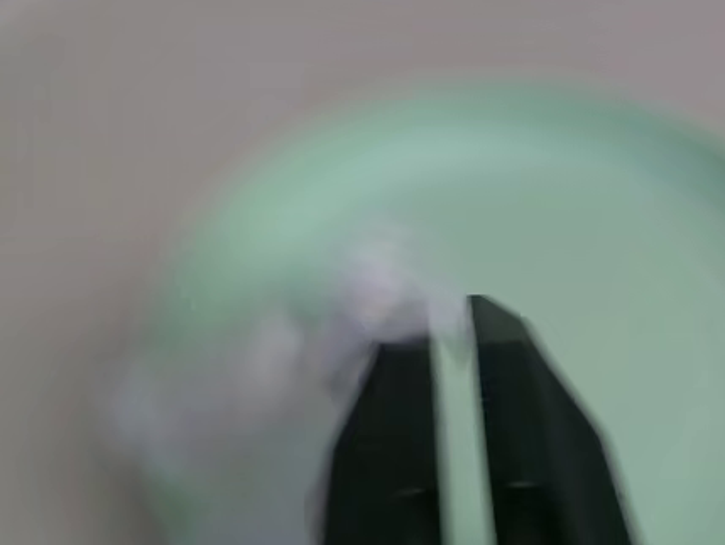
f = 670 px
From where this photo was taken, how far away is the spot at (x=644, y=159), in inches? 7.9 in
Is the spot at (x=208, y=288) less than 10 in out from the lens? yep
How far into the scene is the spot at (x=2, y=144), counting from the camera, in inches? 10.4 in
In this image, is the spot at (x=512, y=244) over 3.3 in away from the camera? yep
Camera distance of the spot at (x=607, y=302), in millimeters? 186 mm
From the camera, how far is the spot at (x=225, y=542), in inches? 5.9 in
